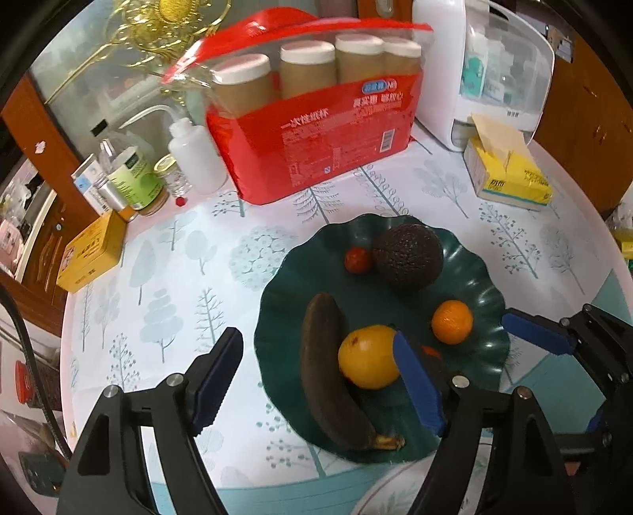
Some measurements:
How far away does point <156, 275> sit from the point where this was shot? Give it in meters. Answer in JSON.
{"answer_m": 0.289}
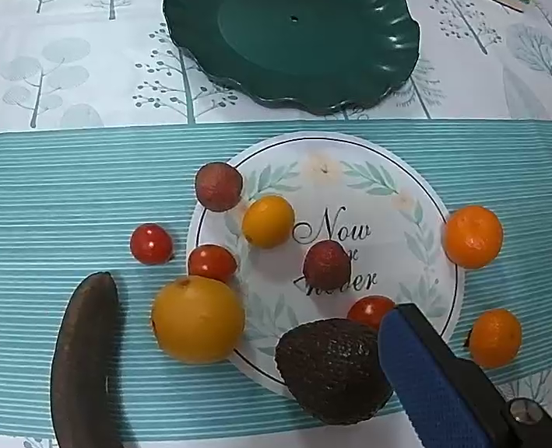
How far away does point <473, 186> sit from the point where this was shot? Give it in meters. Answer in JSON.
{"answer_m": 0.379}
